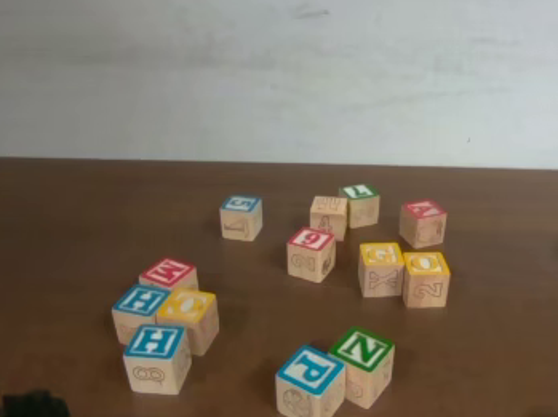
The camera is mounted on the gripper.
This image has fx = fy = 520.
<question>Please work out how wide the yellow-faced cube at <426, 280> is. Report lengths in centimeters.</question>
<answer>Roughly 3.1 centimeters.</answer>
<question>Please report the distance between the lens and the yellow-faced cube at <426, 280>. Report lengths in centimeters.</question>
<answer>It's about 37.9 centimeters away.</answer>
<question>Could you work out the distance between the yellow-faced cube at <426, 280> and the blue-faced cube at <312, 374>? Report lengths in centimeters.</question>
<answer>It's about 12.8 centimeters.</answer>
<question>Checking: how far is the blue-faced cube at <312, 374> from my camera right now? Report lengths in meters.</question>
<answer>About 0.290 meters.</answer>
